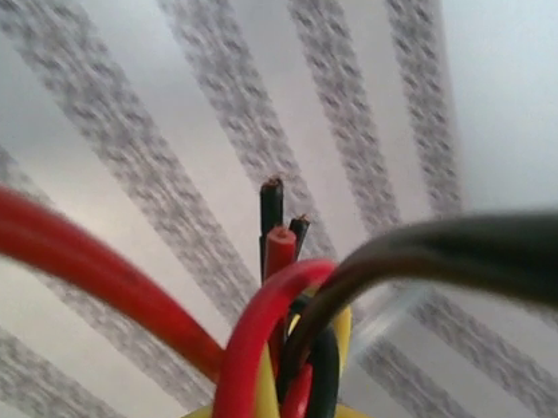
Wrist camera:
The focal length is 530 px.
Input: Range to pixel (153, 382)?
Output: 743 millimeters
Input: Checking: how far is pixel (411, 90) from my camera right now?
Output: 782 millimeters
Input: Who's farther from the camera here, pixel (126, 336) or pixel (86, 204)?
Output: pixel (126, 336)
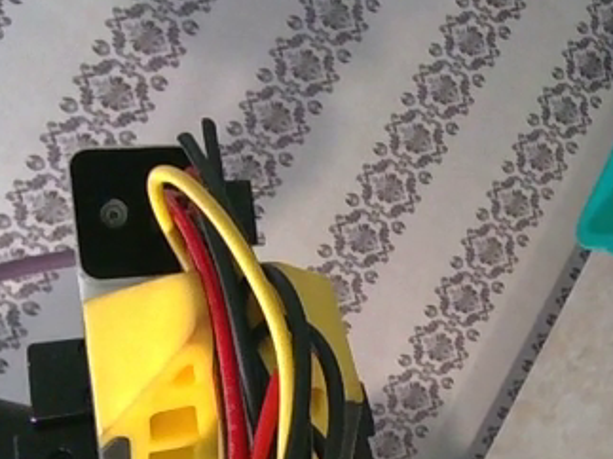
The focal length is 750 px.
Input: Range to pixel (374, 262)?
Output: 782 millimeters
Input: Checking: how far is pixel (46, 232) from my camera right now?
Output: 722 millimeters
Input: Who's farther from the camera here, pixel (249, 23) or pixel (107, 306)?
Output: pixel (249, 23)
